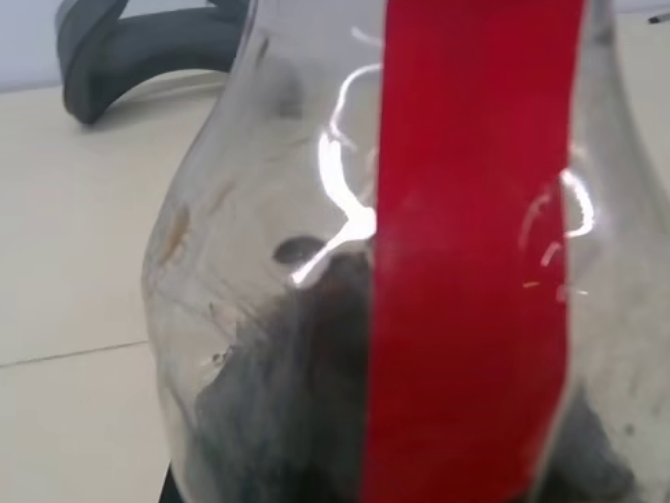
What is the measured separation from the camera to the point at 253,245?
0.143 meters

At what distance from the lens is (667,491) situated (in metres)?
0.106

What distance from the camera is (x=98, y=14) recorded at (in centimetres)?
37.8

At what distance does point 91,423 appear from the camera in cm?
18.8

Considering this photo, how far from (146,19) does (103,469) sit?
1.168 ft

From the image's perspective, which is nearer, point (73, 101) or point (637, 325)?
point (637, 325)

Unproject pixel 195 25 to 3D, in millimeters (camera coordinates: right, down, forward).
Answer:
(-110, -180, 430)

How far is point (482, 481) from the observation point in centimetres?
7.3

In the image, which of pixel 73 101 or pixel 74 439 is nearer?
pixel 74 439

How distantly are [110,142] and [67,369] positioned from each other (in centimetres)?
23.6

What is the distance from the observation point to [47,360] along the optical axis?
0.217 meters

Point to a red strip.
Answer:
(474, 199)

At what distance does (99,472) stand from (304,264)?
10.3cm

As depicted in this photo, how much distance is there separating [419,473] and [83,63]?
39.8 centimetres

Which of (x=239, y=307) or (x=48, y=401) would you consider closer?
(x=239, y=307)

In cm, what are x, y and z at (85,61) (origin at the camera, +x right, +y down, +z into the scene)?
(-17.8, -13.7, 38.5)

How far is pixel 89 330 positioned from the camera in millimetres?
229

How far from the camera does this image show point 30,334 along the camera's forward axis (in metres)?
0.231
